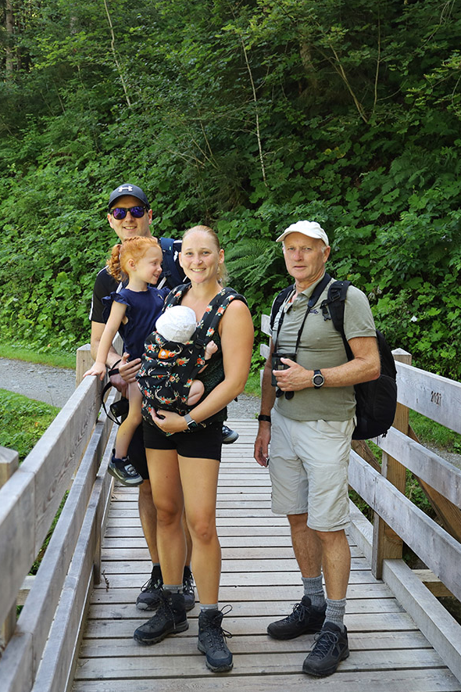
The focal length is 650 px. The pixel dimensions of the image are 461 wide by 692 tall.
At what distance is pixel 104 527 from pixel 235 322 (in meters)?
2.34

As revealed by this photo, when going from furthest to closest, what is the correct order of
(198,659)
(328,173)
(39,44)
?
(39,44), (328,173), (198,659)

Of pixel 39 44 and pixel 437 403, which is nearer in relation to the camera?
pixel 437 403

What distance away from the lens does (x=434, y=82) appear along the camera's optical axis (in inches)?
384

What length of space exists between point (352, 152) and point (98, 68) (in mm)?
9854

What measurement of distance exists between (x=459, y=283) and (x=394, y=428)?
6391 millimetres

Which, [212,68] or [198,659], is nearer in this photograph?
[198,659]

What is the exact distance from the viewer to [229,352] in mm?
2875

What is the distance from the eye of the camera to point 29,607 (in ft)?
5.96

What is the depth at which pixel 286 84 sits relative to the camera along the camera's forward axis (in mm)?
12334

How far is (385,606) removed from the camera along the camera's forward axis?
3.65m

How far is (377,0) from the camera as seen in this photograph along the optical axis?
10493mm

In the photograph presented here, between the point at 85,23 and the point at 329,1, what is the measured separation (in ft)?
33.2

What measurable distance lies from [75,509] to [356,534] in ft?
8.20

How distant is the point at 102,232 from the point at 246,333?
1151 cm

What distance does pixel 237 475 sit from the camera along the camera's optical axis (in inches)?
232

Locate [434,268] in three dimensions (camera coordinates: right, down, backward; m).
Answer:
(2.91, -1.10, -9.28)

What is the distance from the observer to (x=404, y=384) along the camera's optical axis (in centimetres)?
371

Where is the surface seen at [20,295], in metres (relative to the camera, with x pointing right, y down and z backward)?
(-4.50, -1.09, -13.99)

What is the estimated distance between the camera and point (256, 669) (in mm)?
2991

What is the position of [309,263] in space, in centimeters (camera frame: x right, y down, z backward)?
(38, -40, -314)

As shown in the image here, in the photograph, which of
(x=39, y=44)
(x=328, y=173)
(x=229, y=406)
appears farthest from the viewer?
(x=39, y=44)

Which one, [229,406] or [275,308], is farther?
[229,406]
